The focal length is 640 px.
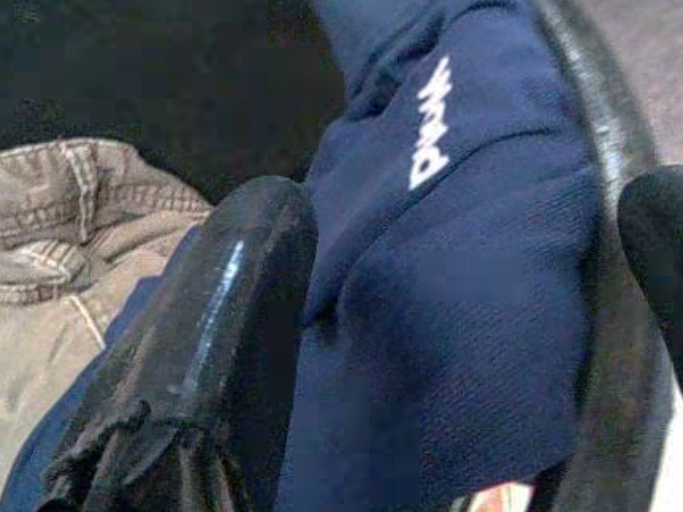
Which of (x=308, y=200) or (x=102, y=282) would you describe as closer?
(x=308, y=200)

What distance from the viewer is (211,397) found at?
61mm

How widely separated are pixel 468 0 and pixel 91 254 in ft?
0.714

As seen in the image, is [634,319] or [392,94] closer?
[634,319]

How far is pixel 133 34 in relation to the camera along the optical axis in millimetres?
287

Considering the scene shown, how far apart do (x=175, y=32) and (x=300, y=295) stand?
23.5cm

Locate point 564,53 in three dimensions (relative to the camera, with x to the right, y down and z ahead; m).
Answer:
(0.048, -0.044, 0.134)

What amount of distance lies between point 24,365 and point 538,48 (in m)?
0.236

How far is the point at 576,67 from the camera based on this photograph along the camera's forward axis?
13.0 centimetres

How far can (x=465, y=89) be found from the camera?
0.131m

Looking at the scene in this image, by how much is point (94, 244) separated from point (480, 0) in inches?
8.74

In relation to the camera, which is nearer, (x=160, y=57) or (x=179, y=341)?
(x=179, y=341)

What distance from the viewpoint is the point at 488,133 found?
0.389 feet

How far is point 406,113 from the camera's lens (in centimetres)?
14.7

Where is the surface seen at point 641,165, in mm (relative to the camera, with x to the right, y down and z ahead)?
(55, -17, 114)

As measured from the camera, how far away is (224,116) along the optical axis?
1.047 ft

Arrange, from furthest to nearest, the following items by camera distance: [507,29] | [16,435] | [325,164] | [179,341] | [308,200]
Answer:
[16,435] > [325,164] > [507,29] > [308,200] > [179,341]

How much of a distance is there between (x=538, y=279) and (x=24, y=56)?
0.275 m

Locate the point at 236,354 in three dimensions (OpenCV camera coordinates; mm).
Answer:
(-10, 9, 64)

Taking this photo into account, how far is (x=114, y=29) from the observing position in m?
0.286

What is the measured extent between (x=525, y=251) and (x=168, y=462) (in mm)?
66

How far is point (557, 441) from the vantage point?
3.54 inches

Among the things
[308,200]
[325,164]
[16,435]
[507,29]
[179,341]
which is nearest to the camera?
[179,341]
